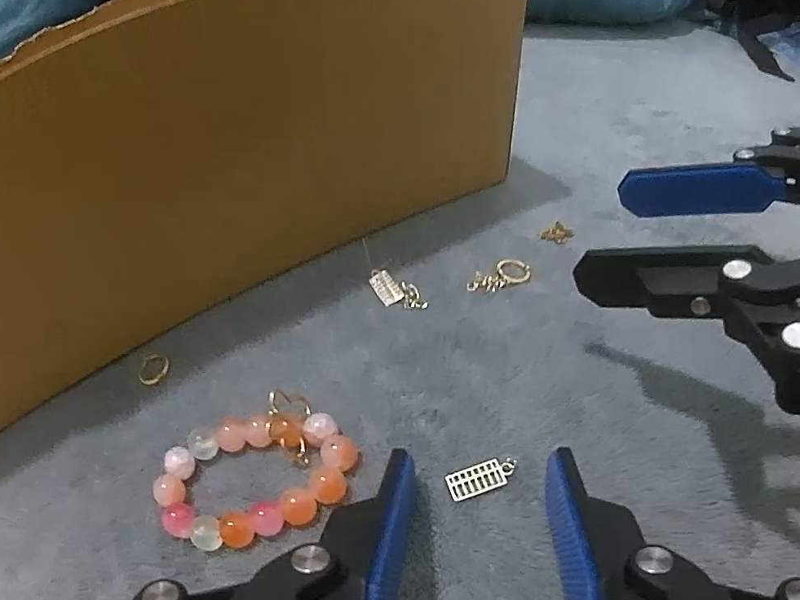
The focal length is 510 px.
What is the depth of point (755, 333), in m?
0.094
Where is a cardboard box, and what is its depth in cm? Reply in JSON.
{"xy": [180, 144], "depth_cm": 12.0}
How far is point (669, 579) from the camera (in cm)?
6.7
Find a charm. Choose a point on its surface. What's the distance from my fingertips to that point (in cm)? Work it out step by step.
Where the fingertips would meet: pixel (471, 478), depth: about 13.1 cm
Charm: pixel (488, 475), depth: about 13.0 cm
Ahead = object depth - fingertip depth = 13.0 - 13.1 = -0.1 cm
Right of the fingertips: about 0.4 cm
Down from the fingertips: about -0.1 cm
Total distance = sqrt(ahead^2 + right^2 + down^2) = sqrt((-0.1)^2 + 0.4^2 + (-0.1)^2) = 0.4 cm
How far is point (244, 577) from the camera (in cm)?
10.8
